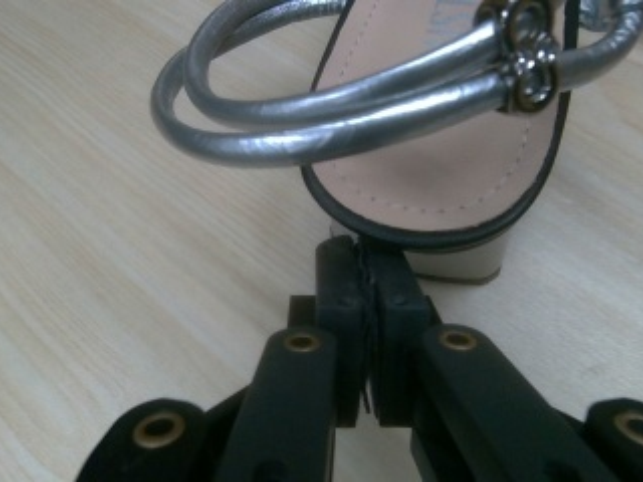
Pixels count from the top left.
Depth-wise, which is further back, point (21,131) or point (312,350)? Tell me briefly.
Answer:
Probably point (21,131).
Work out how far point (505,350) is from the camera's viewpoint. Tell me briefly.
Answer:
12.0 centimetres.
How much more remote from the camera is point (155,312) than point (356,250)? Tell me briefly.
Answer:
Estimated 4.4 centimetres.
